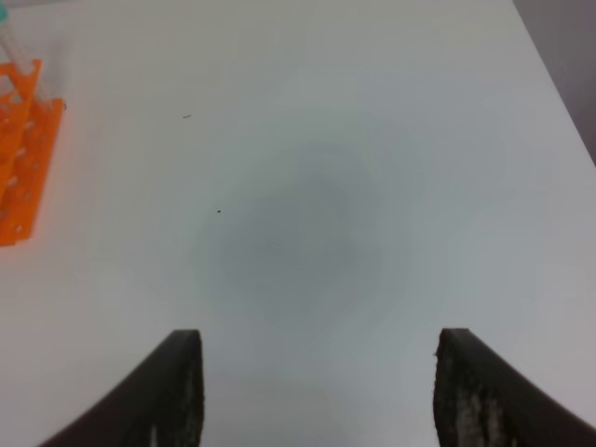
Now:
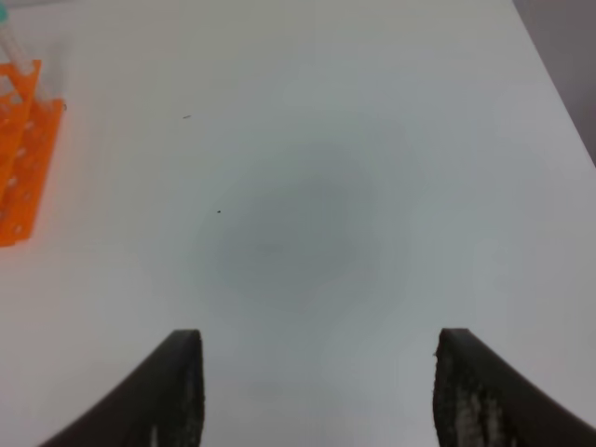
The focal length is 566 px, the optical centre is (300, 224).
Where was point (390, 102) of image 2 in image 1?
[390, 102]
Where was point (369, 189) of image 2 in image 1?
[369, 189]
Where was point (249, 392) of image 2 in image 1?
[249, 392]
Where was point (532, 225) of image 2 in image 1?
[532, 226]
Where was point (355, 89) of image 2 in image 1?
[355, 89]
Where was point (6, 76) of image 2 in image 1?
[6, 76]
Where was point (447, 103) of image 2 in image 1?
[447, 103]
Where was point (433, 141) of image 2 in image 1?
[433, 140]
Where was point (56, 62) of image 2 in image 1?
[56, 62]
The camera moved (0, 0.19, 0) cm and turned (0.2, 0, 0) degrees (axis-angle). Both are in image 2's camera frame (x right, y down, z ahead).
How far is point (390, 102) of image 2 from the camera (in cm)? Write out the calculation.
In image 1: (390, 102)
Lens distortion: small
Corrected for the turn = (390, 102) rotated by (-0.2, 0, 0) degrees = (390, 104)
Shift in y = 104 - 102 = 2 px, too small to triangulate
Depth by eye ≈ 53.4 cm
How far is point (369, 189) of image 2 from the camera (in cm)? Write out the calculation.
In image 1: (369, 189)
Lens distortion: small
Corrected for the turn = (369, 189) rotated by (-0.2, 0, 0) degrees = (369, 191)
Shift in y = 191 - 189 = 2 px, too small to triangulate
Depth by eye ≈ 47.5 cm
